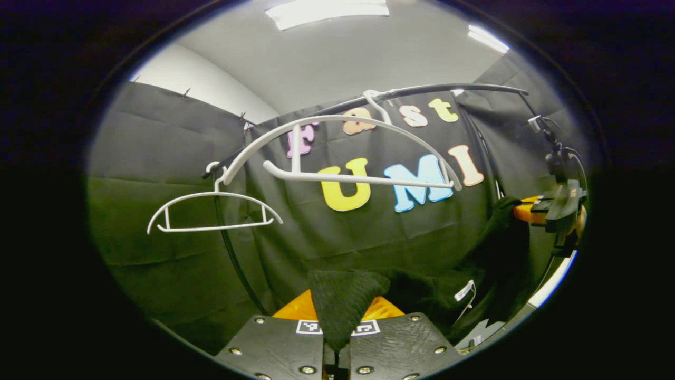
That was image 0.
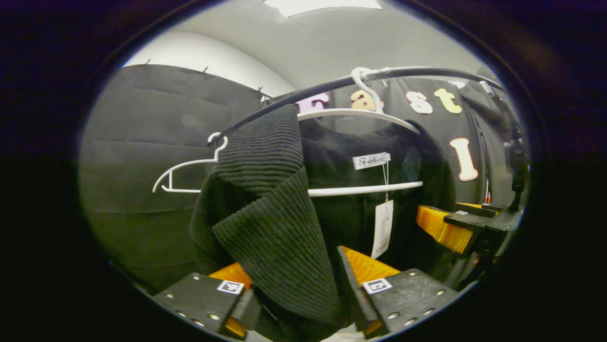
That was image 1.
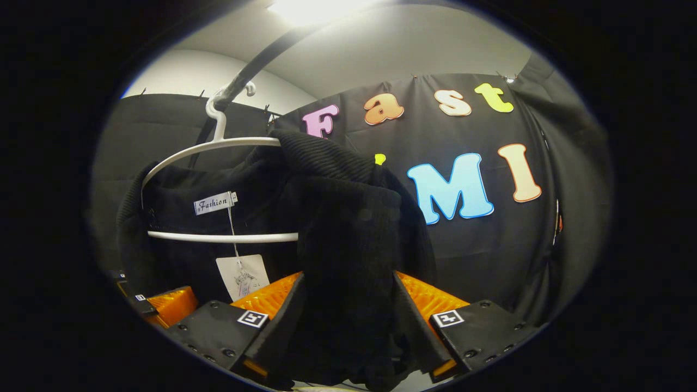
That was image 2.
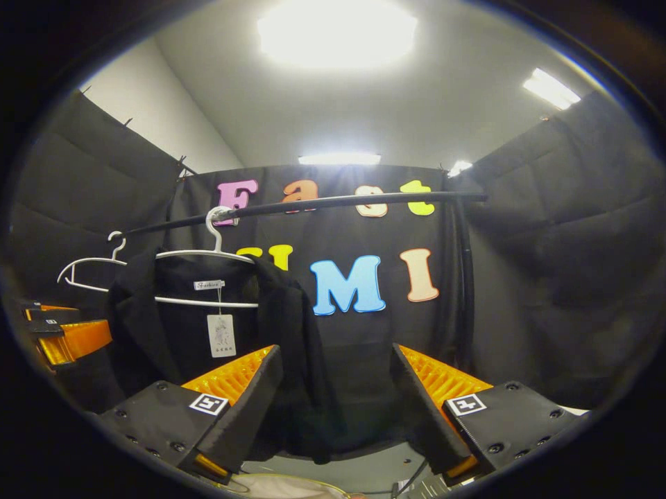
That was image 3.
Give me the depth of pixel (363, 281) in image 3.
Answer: 42.7 inches.
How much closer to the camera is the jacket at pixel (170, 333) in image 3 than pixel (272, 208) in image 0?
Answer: 32.6 inches.
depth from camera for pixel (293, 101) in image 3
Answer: 70.2 inches.
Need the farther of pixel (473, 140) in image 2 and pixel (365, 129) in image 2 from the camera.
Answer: Pixel (365, 129) in image 2.
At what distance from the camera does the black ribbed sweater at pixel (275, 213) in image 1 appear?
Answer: 3.3 inches.
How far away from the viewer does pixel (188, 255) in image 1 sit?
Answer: 24.9 inches.
